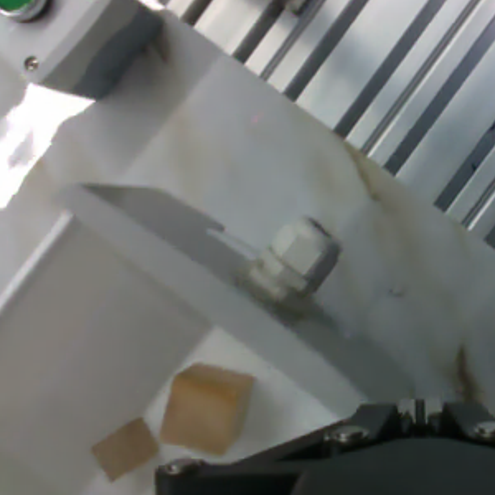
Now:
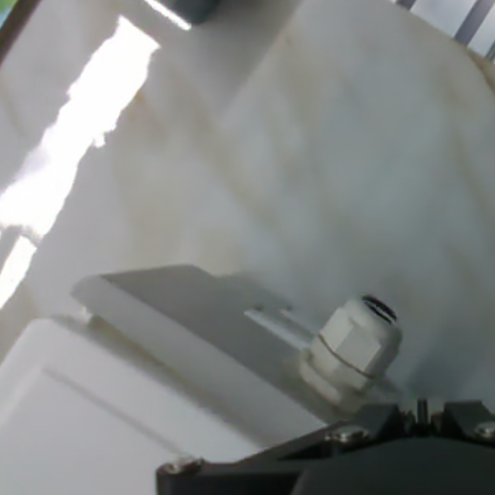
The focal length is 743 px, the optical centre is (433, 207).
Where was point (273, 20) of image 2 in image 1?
[167, 102]
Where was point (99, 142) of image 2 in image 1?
[1, 201]
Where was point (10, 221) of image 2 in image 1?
out of view
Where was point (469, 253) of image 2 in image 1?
hidden
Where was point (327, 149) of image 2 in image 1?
hidden
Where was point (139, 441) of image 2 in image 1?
out of view
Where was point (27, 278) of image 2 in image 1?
out of view
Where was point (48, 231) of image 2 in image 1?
out of view
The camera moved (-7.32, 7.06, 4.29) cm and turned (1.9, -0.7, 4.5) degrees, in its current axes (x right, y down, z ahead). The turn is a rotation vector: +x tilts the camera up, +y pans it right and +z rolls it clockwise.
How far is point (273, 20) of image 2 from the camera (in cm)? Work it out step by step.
In image 1: (167, 102)
Lens distortion: small
Without the rotation = (167, 102) rotated by (-1.9, 0.7, -4.5) degrees = (172, 148)
Parallax in y = 148 − 20 = 128 px
Pixels from centre = 148 − 207 = -59 px
Depth = (focal length × move down − pixels from centre × move ahead) ÷ parallax = (743 × 7.06 − (-59) × 4.29) ÷ 128 = (5245.58 − (-253.11)) ÷ 128 = 5498.69 ÷ 128 = 43.0 cm
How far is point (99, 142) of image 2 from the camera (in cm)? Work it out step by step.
In image 1: (1, 201)
Lens distortion: small
Without the rotation = (1, 201) rotated by (-1.9, 0.7, -4.5) degrees = (14, 259)
Parallax in y = 259 − 142 = 117 px
Pixels from centre = 259 − 207 = 52 px
Depth = (focal length × move down − pixels from centre × move ahead) ÷ parallax = (743 × 7.06 − 52 × 4.29) ÷ 117 = (5245.58 − 223.08) ÷ 117 = 5022.5 ÷ 117 = 42.9 cm
